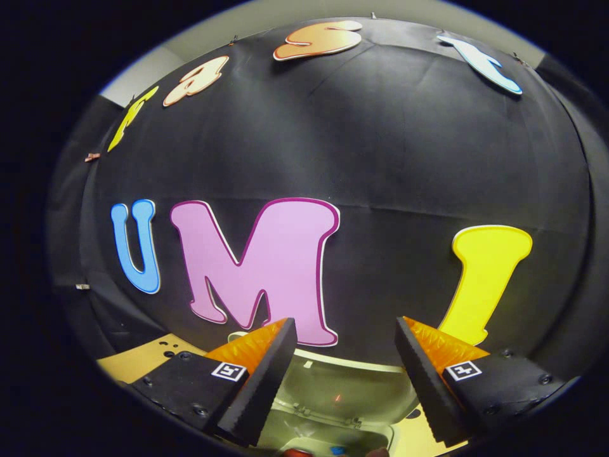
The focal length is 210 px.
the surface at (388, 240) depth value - 253 millimetres
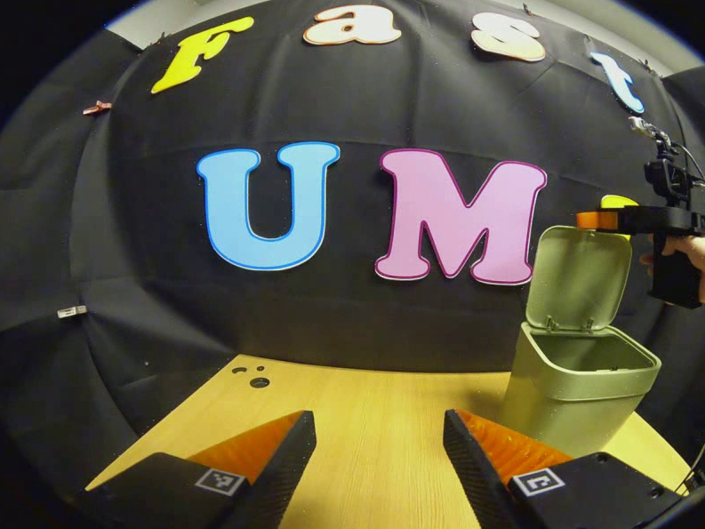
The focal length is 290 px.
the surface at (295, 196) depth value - 556 millimetres
